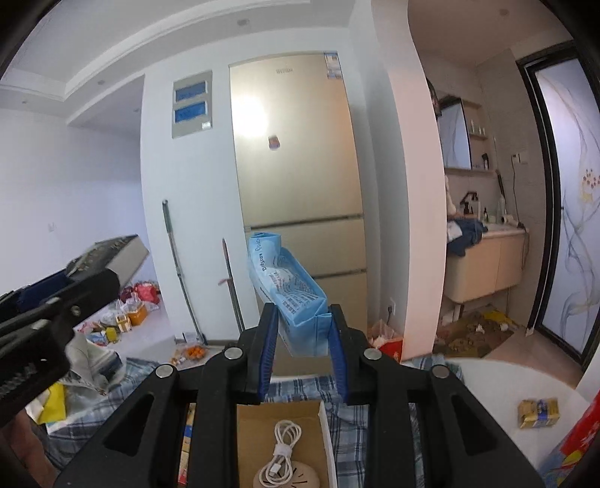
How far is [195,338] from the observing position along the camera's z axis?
169.9 cm

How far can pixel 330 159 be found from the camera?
921mm

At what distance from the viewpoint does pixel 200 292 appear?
1620mm

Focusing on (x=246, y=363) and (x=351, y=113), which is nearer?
(x=246, y=363)

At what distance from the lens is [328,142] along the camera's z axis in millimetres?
905

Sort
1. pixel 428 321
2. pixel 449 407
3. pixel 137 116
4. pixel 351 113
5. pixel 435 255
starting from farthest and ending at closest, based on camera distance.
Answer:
pixel 137 116 > pixel 351 113 > pixel 428 321 > pixel 435 255 > pixel 449 407

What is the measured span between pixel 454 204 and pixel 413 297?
2.791ft

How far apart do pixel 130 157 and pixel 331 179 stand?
10.782 ft

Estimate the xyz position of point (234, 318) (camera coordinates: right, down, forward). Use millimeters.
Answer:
(-490, 520, 1665)

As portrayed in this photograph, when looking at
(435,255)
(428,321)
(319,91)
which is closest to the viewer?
(319,91)

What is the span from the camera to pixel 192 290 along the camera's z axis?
63.67 inches

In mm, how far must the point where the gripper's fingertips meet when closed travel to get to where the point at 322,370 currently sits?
1204

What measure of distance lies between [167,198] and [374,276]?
161.1cm

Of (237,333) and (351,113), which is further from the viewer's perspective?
(237,333)

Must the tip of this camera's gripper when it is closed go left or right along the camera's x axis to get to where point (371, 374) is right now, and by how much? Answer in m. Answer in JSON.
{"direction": "right", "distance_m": 0.024}

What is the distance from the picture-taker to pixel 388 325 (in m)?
1.429

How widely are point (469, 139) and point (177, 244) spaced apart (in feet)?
7.921

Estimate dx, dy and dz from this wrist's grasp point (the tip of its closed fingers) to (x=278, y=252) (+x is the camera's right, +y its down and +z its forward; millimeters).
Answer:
(-14, -35, 13)

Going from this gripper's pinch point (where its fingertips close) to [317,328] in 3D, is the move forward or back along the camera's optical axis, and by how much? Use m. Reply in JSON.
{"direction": "back", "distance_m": 0.026}

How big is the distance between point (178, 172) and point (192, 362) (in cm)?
140.5

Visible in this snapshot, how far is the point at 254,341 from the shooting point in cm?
8.6

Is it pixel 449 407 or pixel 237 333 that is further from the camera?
pixel 237 333

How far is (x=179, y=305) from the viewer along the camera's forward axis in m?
1.647

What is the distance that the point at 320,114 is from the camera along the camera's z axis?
876mm

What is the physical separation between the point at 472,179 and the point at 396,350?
55.36 inches

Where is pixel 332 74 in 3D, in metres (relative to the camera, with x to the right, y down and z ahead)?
(0.154, -0.808, 0.827)

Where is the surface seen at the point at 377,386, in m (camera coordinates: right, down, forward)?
(0.025, 0.043, 0.061)
